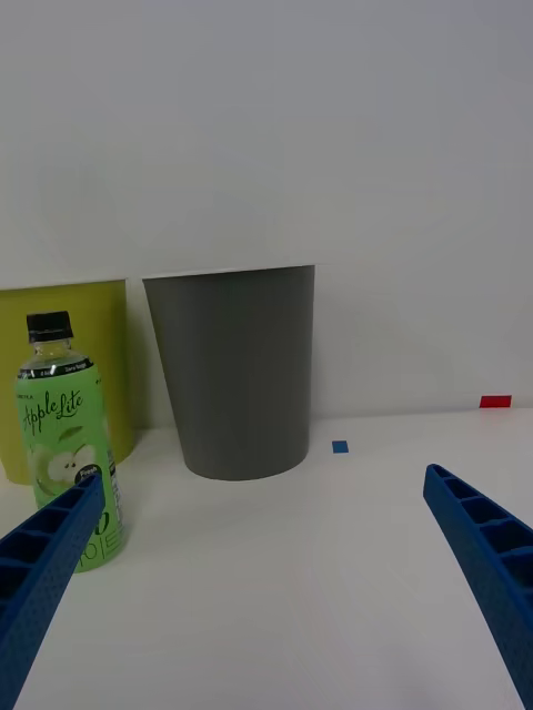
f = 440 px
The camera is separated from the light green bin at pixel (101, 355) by 19.9 inches.
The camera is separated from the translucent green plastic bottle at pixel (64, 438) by 12.7 inches.
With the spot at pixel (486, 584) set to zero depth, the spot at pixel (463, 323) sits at 20.3 inches.
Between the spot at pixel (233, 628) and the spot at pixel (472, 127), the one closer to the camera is the spot at pixel (233, 628).
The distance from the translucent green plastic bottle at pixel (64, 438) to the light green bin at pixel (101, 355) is 7.8 inches.
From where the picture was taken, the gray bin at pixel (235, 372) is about 17.6 inches away.
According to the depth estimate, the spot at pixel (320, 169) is 22.4 inches from the camera.
